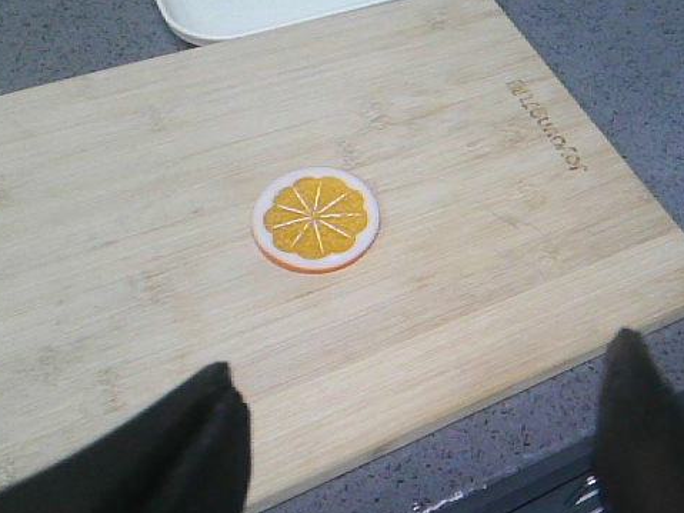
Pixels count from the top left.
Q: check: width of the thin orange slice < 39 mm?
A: no
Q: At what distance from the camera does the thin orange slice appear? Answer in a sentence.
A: Relative to the camera, the thin orange slice sits at a depth of 318 mm.
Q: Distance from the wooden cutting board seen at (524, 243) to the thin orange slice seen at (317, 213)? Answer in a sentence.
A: As the crow flies, the thin orange slice seen at (317, 213) to the wooden cutting board seen at (524, 243) is 96 mm.
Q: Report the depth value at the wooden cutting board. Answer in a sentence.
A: In this image, the depth of the wooden cutting board is roughly 323 mm.
